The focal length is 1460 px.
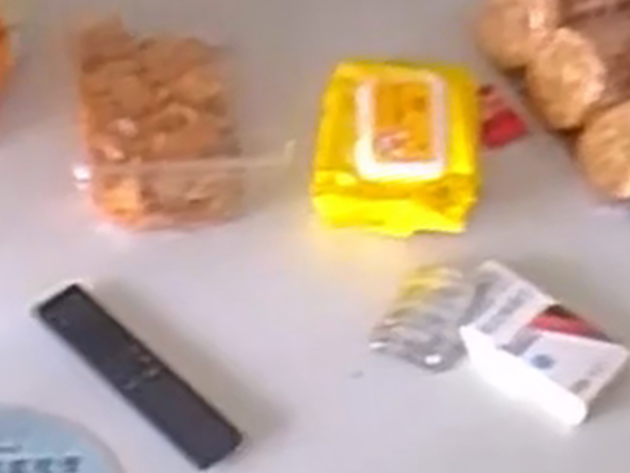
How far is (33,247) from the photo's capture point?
39.11 inches

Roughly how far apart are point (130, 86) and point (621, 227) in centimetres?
35.9

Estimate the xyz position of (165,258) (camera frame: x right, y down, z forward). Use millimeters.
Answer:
(-102, 15, 998)

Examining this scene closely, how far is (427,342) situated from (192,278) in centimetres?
16.3

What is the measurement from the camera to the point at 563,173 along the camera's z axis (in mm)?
1068

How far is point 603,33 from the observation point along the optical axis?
1.096 m

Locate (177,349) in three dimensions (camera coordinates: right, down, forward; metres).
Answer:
(-0.088, 0.072, 0.929)

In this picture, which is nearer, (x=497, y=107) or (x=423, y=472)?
(x=423, y=472)

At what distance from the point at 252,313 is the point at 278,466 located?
134 millimetres

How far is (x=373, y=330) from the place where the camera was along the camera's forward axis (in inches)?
38.22

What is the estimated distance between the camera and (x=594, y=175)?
3.479 feet

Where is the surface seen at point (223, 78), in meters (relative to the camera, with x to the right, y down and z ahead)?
(-0.067, -0.116, 1.081)

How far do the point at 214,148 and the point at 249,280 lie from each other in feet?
0.302

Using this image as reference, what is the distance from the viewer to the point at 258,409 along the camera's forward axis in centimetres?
91.0

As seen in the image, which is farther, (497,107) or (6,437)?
(497,107)

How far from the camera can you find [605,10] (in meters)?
1.113

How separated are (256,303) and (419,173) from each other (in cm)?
14.6

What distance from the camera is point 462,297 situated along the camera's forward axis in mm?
977

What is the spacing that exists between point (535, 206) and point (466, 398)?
181 millimetres

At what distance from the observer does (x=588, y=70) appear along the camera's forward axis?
107.7 centimetres
